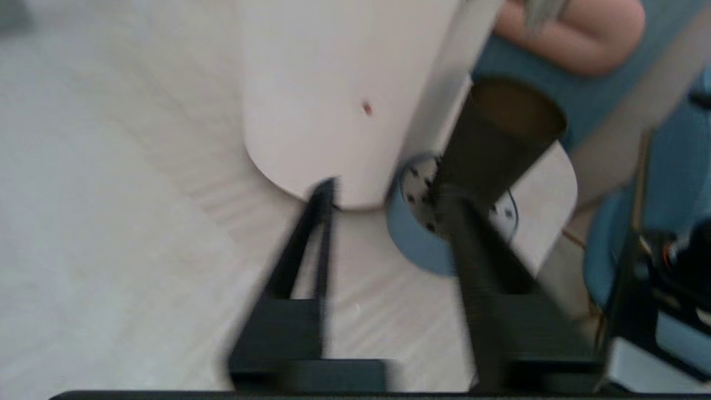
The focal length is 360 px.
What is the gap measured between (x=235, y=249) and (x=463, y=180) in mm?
212

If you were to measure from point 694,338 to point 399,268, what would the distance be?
36.1 centimetres

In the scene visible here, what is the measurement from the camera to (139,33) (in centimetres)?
52.8

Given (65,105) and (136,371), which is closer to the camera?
(136,371)

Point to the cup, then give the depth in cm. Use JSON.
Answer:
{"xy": [500, 144], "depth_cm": 25.6}

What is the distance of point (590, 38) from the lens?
1.03 metres

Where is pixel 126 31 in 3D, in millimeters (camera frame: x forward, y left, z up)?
(526, 337, 255)

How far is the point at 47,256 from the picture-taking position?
299 millimetres

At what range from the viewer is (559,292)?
4.011ft

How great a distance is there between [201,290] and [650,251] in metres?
0.57

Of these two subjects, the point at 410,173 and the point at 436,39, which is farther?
the point at 410,173

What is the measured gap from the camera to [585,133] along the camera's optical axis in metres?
1.23

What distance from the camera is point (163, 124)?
1.391 ft

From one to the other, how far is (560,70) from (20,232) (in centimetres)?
133.6

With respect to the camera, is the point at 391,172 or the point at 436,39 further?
the point at 391,172

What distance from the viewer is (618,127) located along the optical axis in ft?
3.83

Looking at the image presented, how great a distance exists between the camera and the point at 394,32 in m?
0.23

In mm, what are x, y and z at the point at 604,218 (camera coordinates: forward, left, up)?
(1012, -694, -37)
